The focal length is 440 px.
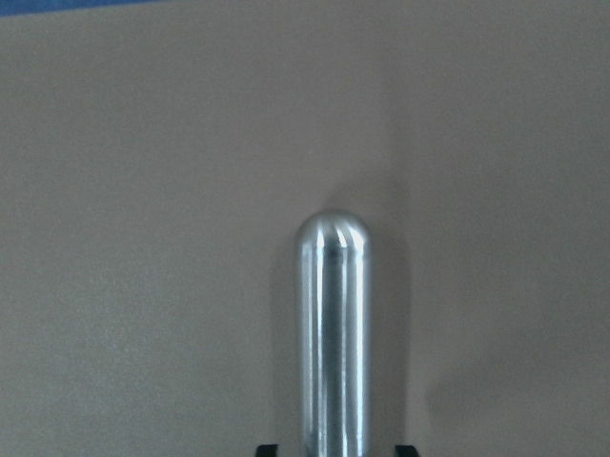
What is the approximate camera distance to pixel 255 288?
15.6 cm

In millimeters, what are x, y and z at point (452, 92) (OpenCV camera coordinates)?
(44, -42, 133)

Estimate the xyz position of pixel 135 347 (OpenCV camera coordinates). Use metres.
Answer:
(-0.064, 0.044, 0.168)

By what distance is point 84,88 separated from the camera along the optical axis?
0.14m

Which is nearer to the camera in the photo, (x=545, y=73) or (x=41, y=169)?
(x=545, y=73)

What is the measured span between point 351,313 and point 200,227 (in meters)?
0.06

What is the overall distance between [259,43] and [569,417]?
165mm

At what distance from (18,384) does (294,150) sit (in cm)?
14.7

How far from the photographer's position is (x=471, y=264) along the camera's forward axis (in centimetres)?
14.6

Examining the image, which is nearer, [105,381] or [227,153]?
[227,153]

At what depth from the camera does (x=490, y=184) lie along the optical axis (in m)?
0.14

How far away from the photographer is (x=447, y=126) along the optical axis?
0.14 meters

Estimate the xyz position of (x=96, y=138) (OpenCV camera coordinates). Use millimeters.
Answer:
(-70, -31, 149)

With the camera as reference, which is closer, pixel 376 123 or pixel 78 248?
pixel 376 123

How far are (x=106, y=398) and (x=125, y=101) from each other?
115mm

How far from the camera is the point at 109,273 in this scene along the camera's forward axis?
0.16m

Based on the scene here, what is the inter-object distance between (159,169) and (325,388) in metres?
0.09

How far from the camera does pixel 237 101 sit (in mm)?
141

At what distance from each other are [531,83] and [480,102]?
1.5cm

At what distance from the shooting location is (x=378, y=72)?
13.4 centimetres

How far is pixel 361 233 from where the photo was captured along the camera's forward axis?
0.15m
